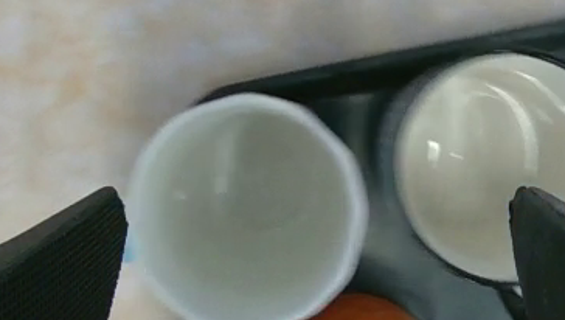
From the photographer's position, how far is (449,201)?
12.76 inches

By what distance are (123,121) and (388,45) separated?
0.464ft

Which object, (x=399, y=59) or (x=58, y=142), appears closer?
(x=399, y=59)

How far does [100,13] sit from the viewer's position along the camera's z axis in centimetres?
34.6

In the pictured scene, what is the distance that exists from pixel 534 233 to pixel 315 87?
0.674 ft

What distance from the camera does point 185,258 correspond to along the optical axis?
0.862 ft

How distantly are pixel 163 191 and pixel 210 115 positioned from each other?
1.46 inches

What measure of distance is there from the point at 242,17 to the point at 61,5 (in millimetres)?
94

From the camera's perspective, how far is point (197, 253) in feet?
0.903

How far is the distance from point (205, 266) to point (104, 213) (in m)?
0.138

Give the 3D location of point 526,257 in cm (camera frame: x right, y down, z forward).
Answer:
(5.0, 2.0, 13.6)

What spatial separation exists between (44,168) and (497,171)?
230mm

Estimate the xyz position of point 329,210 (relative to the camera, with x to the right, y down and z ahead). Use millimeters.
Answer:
(18, 19, 254)

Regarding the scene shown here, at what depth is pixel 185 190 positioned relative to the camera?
0.908 ft

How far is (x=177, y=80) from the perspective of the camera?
1.134 ft

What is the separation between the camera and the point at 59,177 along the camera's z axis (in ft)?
1.156

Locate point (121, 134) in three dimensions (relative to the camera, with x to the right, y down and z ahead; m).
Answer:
(-0.082, -0.014, 0.349)

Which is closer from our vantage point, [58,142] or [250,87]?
[250,87]

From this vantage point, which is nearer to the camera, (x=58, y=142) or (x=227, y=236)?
(x=227, y=236)

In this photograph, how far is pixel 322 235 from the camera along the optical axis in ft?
0.837

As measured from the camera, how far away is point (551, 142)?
27.3cm
